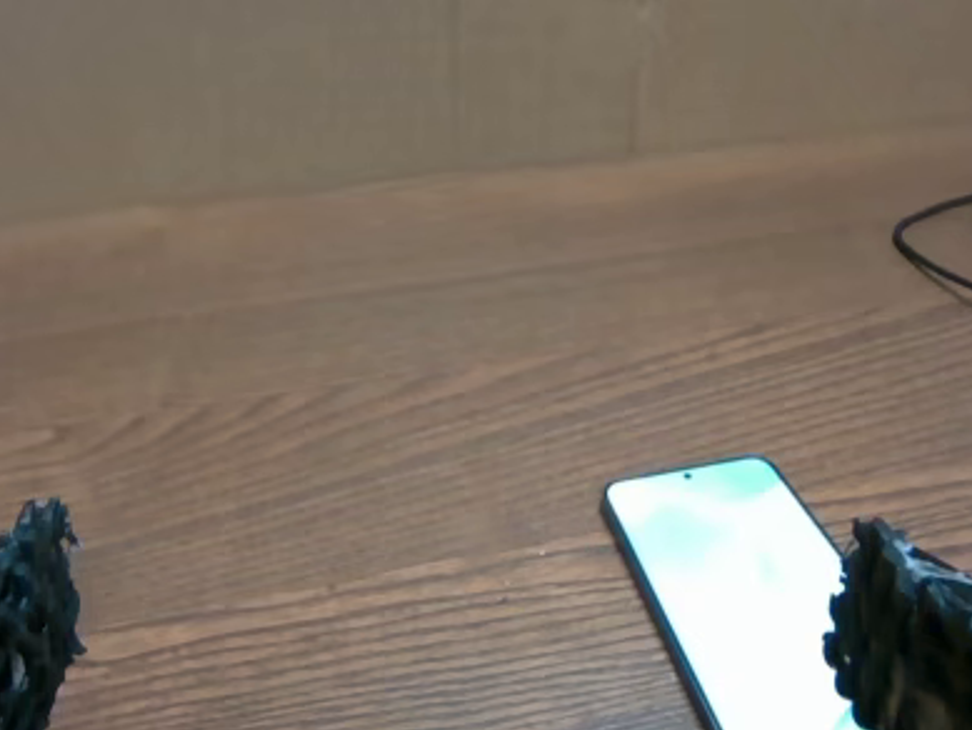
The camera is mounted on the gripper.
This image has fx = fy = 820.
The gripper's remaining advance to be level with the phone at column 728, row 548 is 15.6 centimeters.
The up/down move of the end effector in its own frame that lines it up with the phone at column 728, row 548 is 14.9 centimeters down.
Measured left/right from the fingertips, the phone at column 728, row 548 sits 9.8 centimeters to the right.
